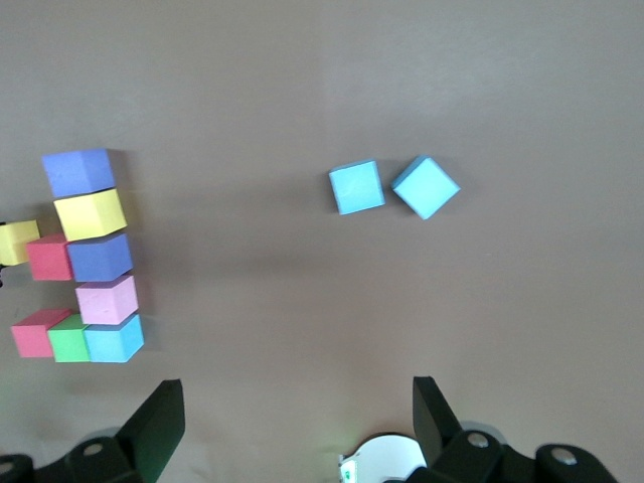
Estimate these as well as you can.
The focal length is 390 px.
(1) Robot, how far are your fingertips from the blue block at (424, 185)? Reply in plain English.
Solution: 0.41m in a straight line.
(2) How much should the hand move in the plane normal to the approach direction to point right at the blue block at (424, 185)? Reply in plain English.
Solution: The gripper should go 0.15m right and 0.09m up.
